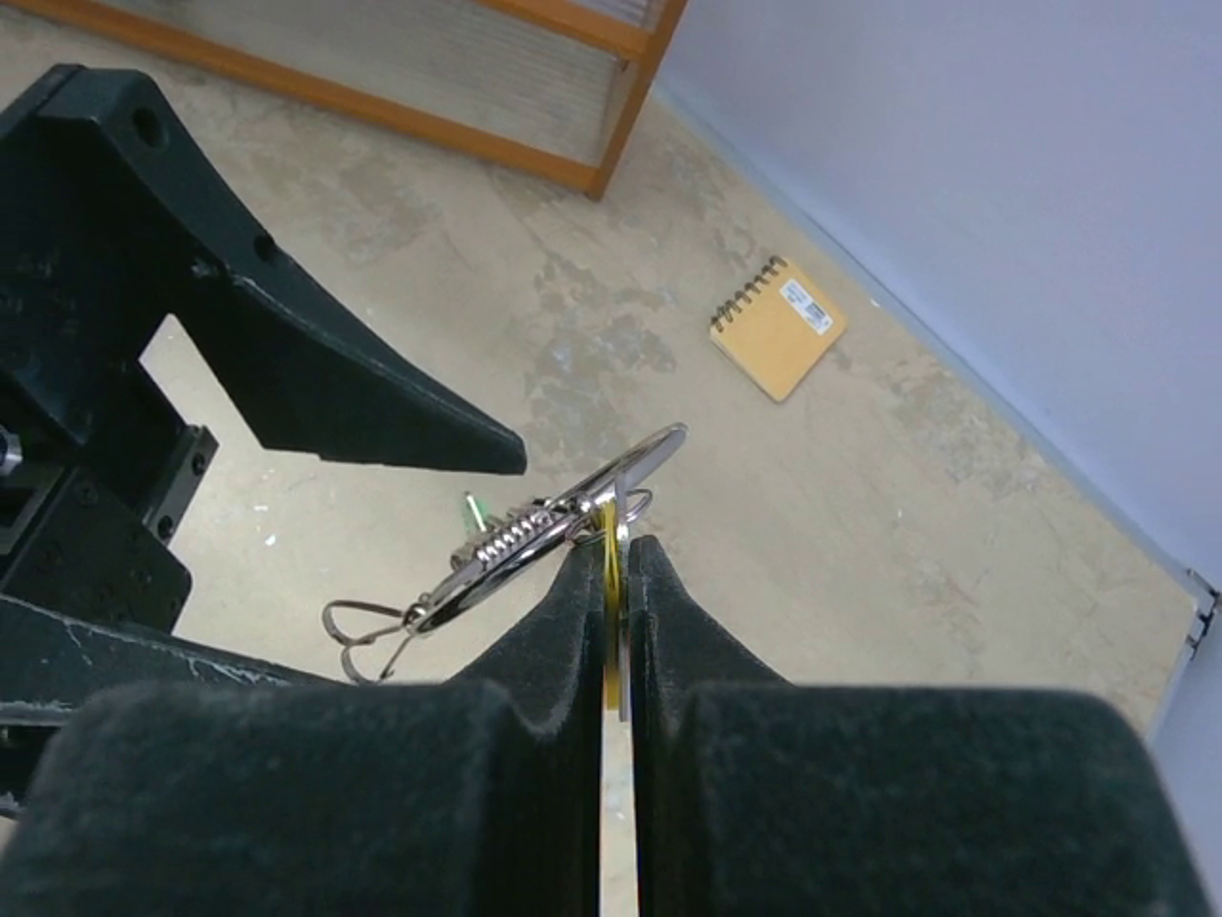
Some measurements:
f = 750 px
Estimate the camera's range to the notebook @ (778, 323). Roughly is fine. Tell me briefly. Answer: Along the camera's viewing axis, the notebook @ (778, 323) is 61 cm out.
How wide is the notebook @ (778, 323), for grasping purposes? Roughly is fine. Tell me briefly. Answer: Measured across, the notebook @ (778, 323) comes to 9 cm.
